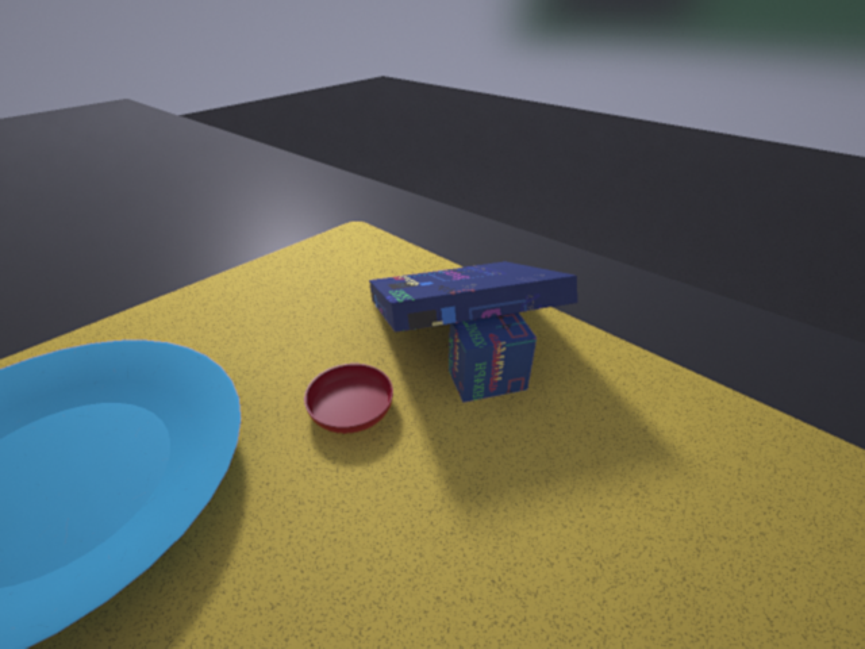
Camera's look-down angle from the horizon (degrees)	37 degrees
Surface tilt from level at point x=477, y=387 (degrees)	90 degrees
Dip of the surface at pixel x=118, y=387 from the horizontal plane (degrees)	20 degrees
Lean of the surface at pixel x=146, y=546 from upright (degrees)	64 degrees
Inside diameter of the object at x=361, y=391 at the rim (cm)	6.0 cm
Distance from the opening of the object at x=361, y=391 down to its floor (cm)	1.1 cm
